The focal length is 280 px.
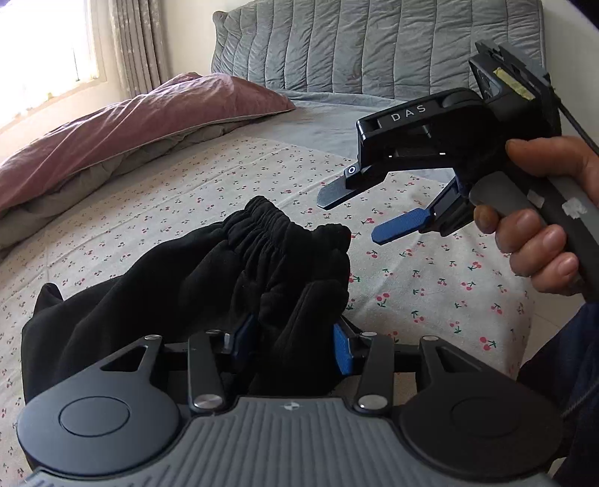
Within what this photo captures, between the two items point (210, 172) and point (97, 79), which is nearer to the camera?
point (210, 172)

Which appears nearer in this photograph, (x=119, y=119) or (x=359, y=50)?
(x=119, y=119)

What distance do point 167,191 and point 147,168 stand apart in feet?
0.727

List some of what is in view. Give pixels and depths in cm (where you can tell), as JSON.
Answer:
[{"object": "elastic waistband", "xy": [269, 220]}, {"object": "cherry-print bed sheet", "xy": [431, 284], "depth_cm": 25.8}, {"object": "black pants", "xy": [209, 284], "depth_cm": 17.0}]

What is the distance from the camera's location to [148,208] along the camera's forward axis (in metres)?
0.455

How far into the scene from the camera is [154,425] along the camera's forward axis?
49 millimetres

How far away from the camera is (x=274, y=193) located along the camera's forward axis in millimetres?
442

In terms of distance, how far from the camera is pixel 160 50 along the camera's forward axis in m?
1.751

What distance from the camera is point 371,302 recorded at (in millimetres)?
251

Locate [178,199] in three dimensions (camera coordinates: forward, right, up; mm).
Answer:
(467, -203, 100)

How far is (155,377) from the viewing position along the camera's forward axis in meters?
0.073

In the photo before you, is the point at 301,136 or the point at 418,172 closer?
the point at 418,172

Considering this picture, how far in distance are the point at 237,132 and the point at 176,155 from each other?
0.663 feet

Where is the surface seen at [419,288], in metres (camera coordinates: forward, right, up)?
(0.257, 0.128, -0.033)

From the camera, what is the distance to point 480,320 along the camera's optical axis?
21.3 centimetres

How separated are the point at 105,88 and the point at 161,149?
6.307ft

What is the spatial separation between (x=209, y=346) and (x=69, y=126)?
33.42 inches

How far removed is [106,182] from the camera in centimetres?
60.7
